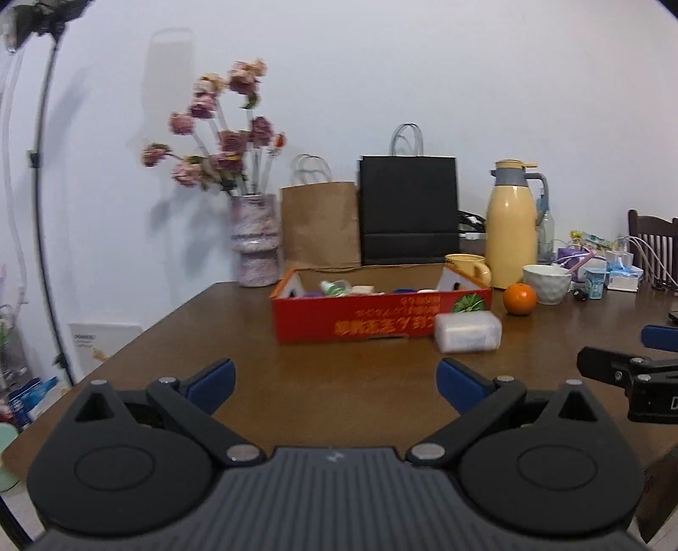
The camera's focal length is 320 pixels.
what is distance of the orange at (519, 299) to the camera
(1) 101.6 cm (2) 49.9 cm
2
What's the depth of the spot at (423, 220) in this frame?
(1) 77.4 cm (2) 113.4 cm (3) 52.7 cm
1
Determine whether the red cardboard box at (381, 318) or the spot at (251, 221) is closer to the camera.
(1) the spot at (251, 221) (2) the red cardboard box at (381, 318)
2
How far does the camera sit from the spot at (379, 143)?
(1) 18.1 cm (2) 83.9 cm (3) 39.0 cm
2
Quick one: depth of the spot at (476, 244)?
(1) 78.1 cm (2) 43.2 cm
1
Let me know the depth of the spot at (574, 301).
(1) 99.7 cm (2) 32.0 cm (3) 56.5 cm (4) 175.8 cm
3
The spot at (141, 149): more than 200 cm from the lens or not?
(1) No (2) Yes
1
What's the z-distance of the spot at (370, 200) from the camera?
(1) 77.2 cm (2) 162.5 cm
1
